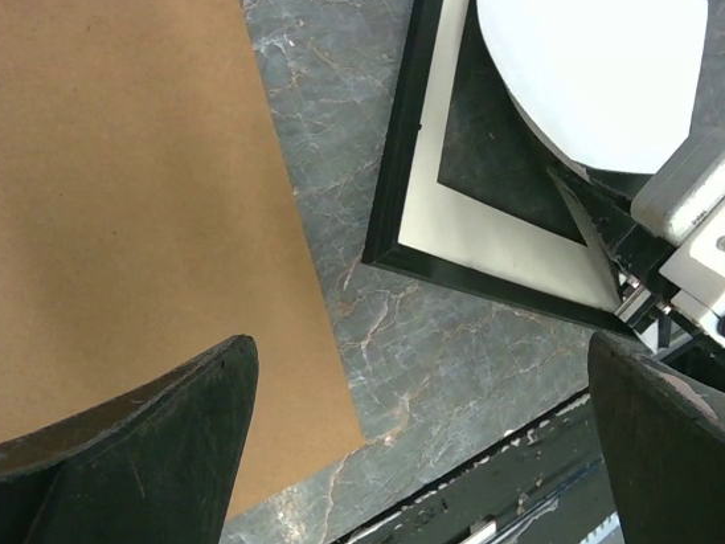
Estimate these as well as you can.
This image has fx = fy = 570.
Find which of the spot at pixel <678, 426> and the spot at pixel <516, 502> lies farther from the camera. spot at pixel <516, 502>
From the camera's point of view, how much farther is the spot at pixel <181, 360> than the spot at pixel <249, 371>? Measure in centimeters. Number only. 16.6
